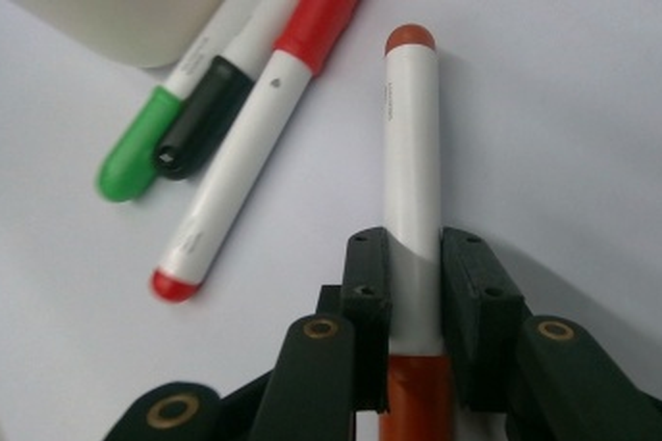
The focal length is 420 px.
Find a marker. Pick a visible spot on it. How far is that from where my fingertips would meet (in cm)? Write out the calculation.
Where the fingertips would meet: at (403, 255), depth: about 11.2 cm
Marker: at (251, 153), depth: about 14.0 cm
Forward = object depth - fingertip depth = 14.0 - 11.2 = 2.8 cm
Right of the fingertips: about -4.9 cm
Down from the fingertips: about -3.3 cm
Total distance = sqrt(forward^2 + right^2 + down^2) = sqrt(2.8^2 + (-4.9)^2 + (-3.3)^2) = 6.5 cm
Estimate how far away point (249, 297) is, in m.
0.139
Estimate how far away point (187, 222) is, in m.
0.138
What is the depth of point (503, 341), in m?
0.071
